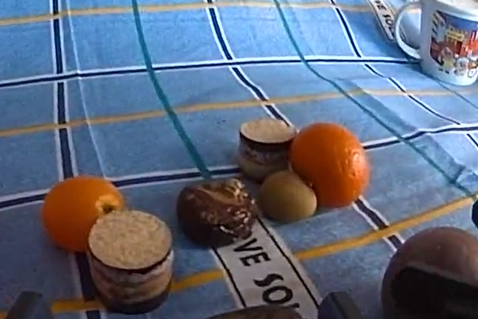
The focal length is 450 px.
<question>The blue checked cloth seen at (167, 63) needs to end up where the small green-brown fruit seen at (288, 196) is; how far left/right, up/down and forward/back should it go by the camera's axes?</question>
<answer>66 mm right, 114 mm down, 172 mm back.</answer>
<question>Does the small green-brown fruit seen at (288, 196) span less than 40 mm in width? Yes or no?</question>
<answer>Yes.</answer>
